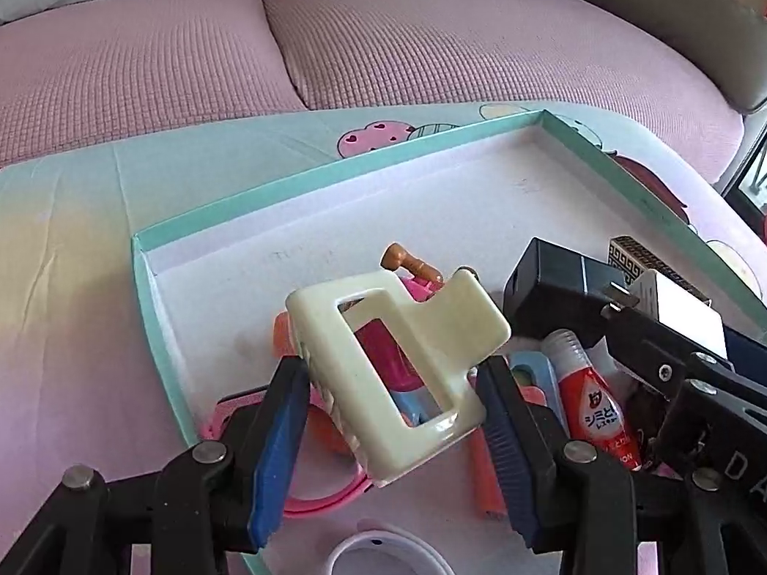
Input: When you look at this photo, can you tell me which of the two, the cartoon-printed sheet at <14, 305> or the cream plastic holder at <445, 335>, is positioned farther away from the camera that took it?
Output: the cartoon-printed sheet
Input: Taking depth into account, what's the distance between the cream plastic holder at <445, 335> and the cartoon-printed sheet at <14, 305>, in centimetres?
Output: 22.8 centimetres
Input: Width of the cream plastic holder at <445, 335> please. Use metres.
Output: 0.048 metres
